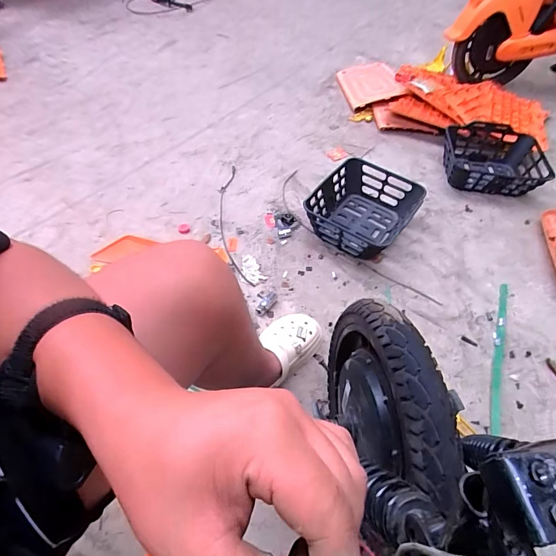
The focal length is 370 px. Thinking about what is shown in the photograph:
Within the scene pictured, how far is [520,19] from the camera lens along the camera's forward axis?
1723 mm

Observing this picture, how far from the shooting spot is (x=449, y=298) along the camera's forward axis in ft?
3.470

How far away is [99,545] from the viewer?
2.178 ft

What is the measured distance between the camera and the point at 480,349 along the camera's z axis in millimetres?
960

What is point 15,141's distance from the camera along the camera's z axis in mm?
1360

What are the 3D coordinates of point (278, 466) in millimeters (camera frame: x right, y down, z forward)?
(0, 70, 137)

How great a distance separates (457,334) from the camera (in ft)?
3.220

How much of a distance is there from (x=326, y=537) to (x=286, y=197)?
122.4cm

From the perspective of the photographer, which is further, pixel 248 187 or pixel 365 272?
pixel 248 187

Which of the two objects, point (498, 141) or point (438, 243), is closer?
point (438, 243)

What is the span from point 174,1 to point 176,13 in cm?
26.1

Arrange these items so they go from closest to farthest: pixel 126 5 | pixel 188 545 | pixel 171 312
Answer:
pixel 188 545
pixel 171 312
pixel 126 5

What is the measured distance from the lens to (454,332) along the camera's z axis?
98.3cm

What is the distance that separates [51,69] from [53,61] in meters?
0.047

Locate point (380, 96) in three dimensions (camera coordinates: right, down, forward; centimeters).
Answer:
(49.9, -88.3, 178.9)

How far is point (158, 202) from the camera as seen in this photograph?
1237 mm

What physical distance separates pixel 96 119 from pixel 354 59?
1.605 metres

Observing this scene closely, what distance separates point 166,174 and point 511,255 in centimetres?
119.8

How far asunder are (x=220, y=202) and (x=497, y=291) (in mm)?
910

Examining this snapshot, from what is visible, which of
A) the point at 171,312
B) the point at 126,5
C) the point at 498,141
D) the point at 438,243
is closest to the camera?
the point at 171,312

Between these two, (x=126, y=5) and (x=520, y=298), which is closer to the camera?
(x=520, y=298)

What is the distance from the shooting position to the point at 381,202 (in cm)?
130.2

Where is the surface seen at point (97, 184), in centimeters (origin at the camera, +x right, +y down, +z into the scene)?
(-60.3, -31.3, 122.9)
